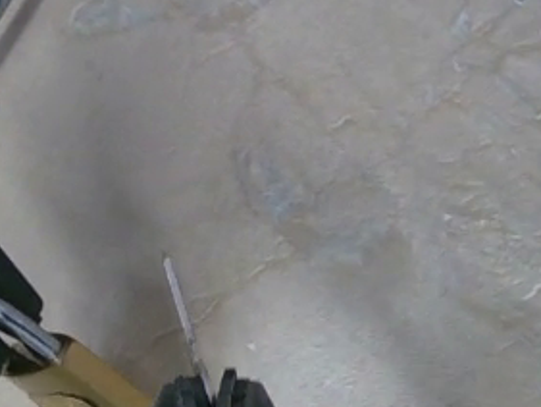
From the thin key at (183, 309), how far is point (443, 325)? Reply in plain English.
Around 6.8 cm, point to point.
What's the spatial distance between point (332, 103) and point (205, 114)? Reply in plain English.
My estimate is 3.7 cm.
Depth-wise, which is further back, point (443, 325) or the thin key at (183, 309)? Reply in plain English.
I think the thin key at (183, 309).
Is it point (380, 342) or point (205, 114) that's closer to the camera? Reply in plain English.
The nearer one is point (380, 342).
For this image, determine the depth of point (414, 330). Reply in plain English.
18.1 cm from the camera.
Is point (332, 103) further away from the camera than point (149, 51)? Answer yes or no.
No.
From point (414, 330), how far is point (149, 51)? Reply in plain English.
Somewhere around 10.6 cm.
What depth would a depth sensor at the camera report for point (464, 103)? Reply in plain English.
Approximately 18.1 cm.
